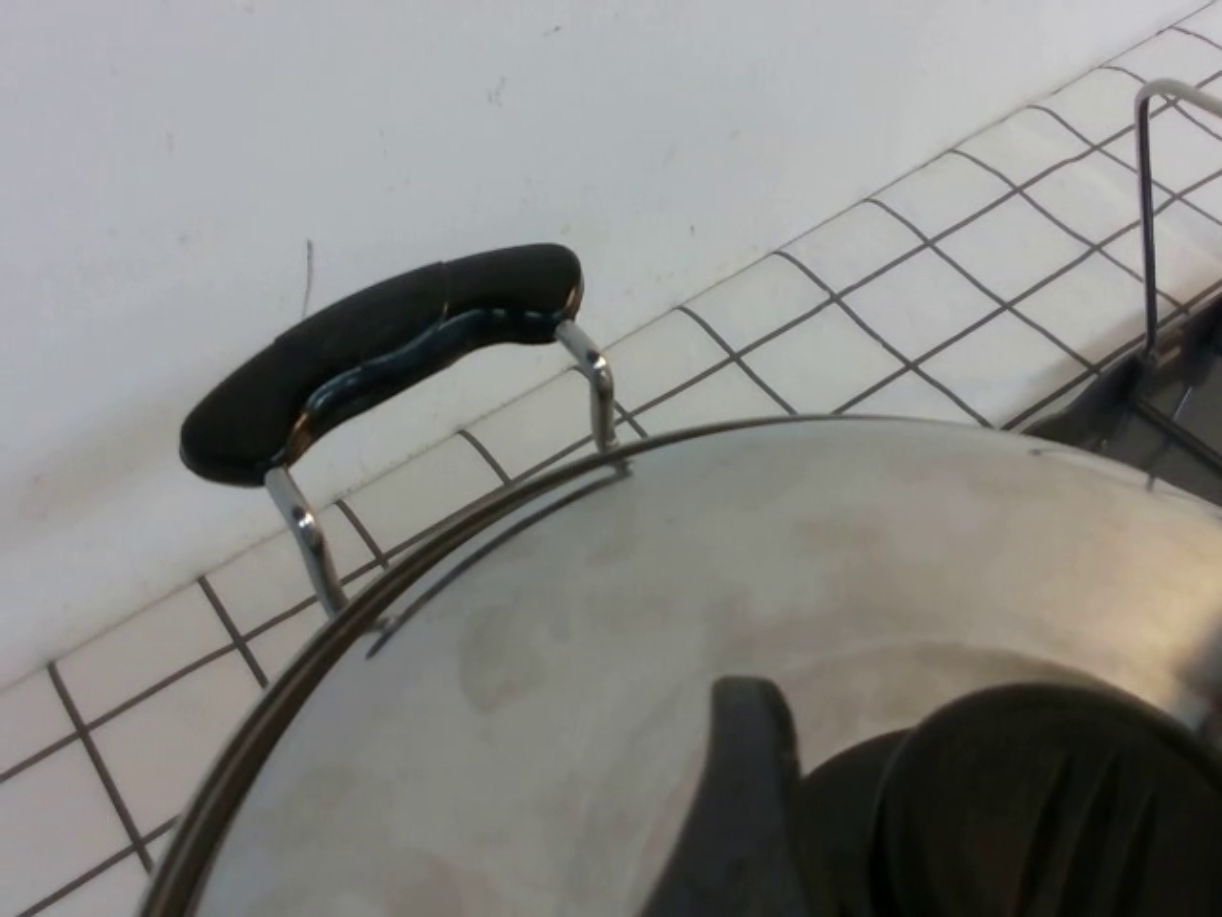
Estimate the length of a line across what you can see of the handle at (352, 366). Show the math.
Actual size ≈ 9.3 cm
Endpoints: (182, 451), (576, 256)
Apparent size = √((576 - 182)² + (451 - 256)²) = 440 px
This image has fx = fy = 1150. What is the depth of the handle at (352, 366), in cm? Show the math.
Distance = focal length × actual size / apparent size = 1150 × 9.3 / 440 = 24.3 cm
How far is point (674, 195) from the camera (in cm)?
42.7
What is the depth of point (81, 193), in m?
0.293
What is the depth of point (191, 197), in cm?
31.2
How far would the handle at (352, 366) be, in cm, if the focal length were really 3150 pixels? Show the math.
Distance = focal length × actual size / apparent size = 3150 × 9.3 / 440 = 66.6 cm
